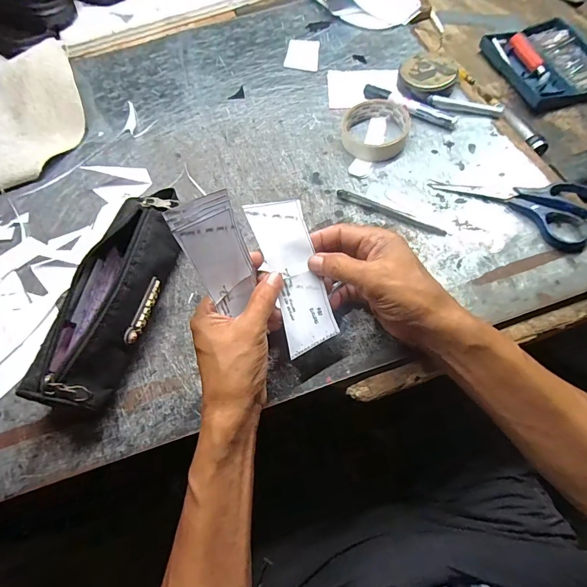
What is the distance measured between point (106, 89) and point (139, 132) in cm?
12.2

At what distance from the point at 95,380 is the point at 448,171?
0.440 meters

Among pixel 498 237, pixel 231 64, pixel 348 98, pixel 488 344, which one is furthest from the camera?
pixel 231 64

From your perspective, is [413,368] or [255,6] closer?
[413,368]

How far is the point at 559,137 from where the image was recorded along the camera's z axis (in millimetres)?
496

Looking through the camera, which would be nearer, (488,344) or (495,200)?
(488,344)

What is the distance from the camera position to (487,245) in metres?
0.400

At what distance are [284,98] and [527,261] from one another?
0.386 meters

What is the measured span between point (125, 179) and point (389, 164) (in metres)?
0.336

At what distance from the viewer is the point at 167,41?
62.0cm

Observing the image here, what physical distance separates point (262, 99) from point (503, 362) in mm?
465

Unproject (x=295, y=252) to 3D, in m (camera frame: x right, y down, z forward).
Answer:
(0.002, -0.037, 0.339)

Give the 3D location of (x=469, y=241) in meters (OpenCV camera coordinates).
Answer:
(0.189, -0.056, 0.406)

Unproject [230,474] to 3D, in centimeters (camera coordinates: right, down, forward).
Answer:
(-4.7, 13.6, 28.4)

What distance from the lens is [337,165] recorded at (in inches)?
18.73

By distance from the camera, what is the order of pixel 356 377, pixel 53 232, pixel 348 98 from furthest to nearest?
1. pixel 348 98
2. pixel 53 232
3. pixel 356 377

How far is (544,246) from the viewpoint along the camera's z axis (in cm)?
39.1

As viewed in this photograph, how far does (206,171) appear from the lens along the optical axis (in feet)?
1.595

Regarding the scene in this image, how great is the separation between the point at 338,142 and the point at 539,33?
39.9 centimetres

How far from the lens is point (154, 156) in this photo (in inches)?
19.86

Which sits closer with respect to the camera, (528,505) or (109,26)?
(528,505)

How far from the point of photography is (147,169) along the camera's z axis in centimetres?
49.5

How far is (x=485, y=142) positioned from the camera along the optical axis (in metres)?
0.466
